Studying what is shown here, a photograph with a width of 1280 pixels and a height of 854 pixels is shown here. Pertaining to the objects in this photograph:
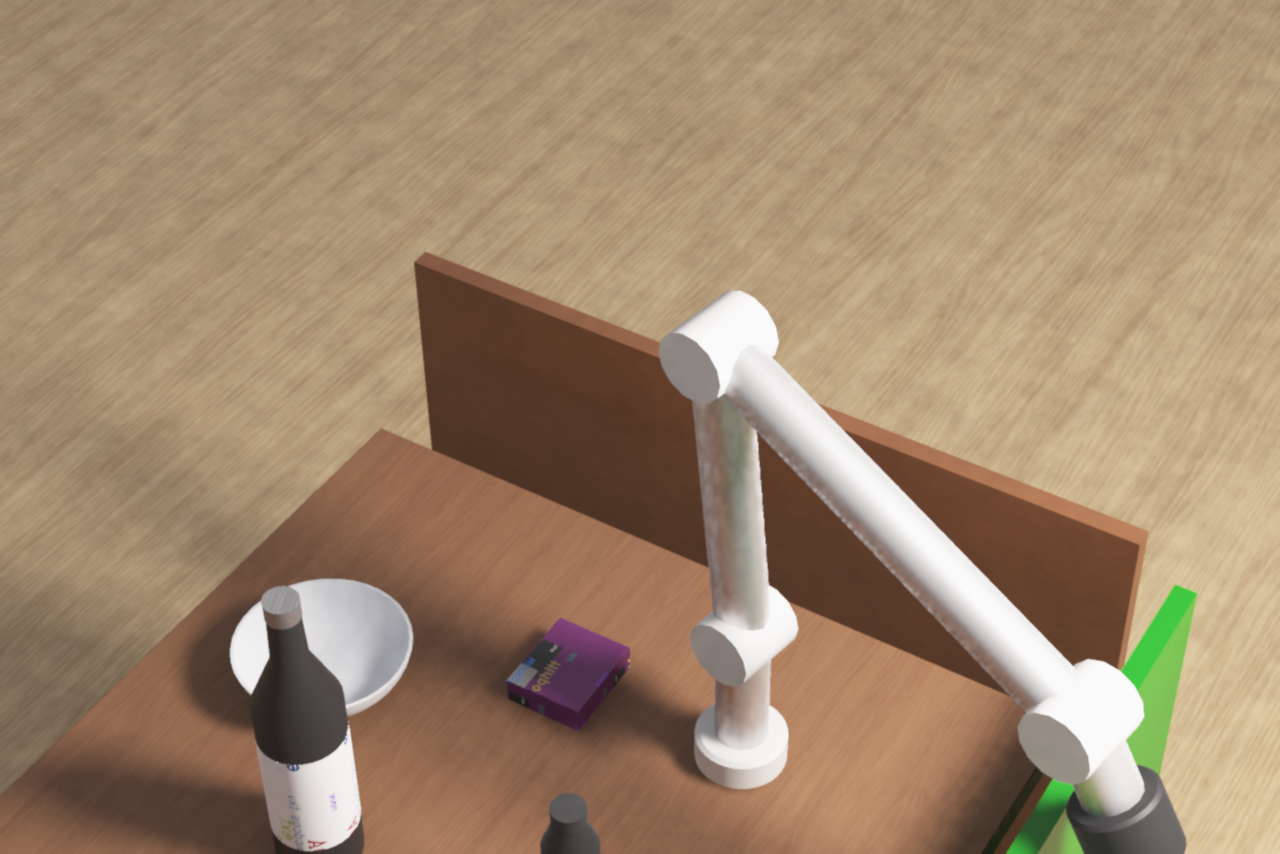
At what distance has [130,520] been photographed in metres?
3.232

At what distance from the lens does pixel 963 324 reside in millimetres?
3520

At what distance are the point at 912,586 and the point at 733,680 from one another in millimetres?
288

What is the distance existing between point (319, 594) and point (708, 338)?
59.4 cm

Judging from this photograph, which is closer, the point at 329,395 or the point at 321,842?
the point at 321,842

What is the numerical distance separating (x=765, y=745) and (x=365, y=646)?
1.285 ft

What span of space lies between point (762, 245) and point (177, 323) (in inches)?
35.18

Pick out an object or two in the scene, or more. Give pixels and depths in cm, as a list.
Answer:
- bottle (303, 740): 189.1 cm

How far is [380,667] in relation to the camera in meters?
2.178

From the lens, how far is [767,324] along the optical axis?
181.0 centimetres

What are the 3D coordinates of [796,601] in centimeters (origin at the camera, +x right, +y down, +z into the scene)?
(15.7, 17.5, 238.7)

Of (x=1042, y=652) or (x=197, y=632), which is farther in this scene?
(x=197, y=632)

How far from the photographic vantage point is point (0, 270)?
11.954 ft

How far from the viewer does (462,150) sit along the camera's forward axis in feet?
12.675

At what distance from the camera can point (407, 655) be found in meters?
2.133

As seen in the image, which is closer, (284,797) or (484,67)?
(284,797)

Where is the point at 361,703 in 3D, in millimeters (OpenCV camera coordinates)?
(-245, 243, 2095)

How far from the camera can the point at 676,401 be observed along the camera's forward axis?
2.307 meters
